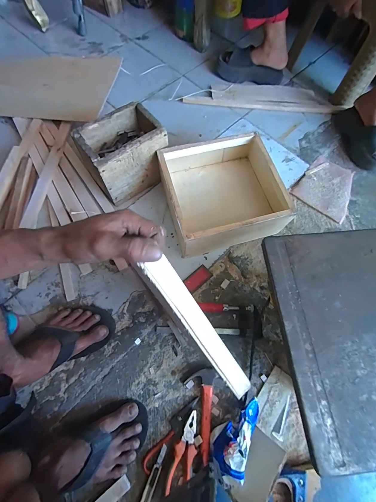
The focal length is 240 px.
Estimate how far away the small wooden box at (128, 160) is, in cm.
64.7
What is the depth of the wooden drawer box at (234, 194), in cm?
64.8
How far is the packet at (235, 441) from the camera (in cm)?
47.8
